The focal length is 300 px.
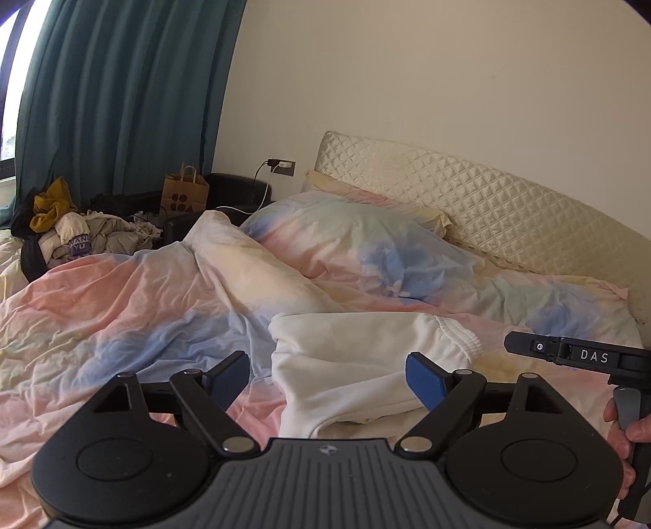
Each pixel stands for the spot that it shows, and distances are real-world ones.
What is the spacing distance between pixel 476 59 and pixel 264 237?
1345 millimetres

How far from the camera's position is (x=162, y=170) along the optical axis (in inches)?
68.49

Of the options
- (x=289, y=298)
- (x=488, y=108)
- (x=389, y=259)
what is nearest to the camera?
(x=289, y=298)

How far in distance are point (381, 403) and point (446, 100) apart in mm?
1409

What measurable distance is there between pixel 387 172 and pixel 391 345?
39.95 inches

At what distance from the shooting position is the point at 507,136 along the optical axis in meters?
1.121

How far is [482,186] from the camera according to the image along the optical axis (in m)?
1.213

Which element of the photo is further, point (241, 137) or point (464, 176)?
point (241, 137)

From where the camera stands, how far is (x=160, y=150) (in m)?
1.660

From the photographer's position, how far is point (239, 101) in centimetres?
179.8

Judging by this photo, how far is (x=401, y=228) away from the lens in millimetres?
999

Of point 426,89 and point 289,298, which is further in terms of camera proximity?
point 426,89

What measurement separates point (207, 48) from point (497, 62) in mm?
1847

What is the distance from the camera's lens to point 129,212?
1496 millimetres

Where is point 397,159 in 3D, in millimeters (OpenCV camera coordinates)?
(332, -596, 1352)

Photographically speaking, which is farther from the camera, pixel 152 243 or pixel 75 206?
pixel 152 243

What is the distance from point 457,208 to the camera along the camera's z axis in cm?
127.4

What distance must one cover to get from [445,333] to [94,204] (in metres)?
1.674

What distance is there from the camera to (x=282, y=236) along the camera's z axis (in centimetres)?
96.9

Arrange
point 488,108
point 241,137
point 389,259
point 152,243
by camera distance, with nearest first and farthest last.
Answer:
point 389,259 < point 488,108 < point 152,243 < point 241,137

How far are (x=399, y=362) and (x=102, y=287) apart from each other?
2.399 feet

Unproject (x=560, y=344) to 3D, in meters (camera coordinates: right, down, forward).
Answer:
(0.160, 0.042, 0.160)

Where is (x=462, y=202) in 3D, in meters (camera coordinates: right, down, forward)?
(0.614, -0.370, 1.259)
